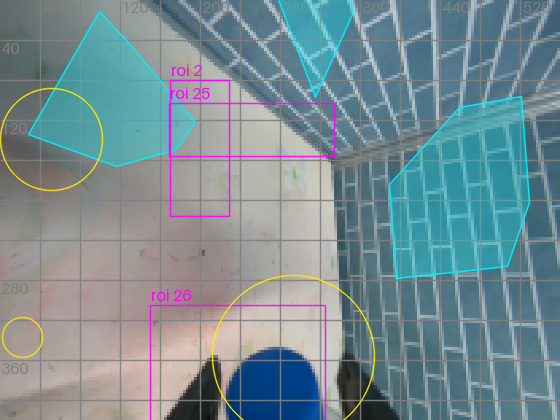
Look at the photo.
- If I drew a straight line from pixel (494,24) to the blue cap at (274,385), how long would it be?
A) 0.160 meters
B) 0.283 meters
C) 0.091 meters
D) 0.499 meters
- D
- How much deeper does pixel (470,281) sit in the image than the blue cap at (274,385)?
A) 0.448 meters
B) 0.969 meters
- A
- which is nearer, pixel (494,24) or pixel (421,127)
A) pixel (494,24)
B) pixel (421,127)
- A
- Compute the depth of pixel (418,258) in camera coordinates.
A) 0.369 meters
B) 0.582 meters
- B
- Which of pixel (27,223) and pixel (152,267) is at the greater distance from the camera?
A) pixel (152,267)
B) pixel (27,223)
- A
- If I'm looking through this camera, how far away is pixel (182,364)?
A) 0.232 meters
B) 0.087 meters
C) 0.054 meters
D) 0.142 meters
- A
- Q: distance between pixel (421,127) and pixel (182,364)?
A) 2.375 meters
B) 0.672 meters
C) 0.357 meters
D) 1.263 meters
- B
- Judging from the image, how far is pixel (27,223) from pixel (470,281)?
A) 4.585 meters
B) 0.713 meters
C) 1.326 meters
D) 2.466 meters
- B
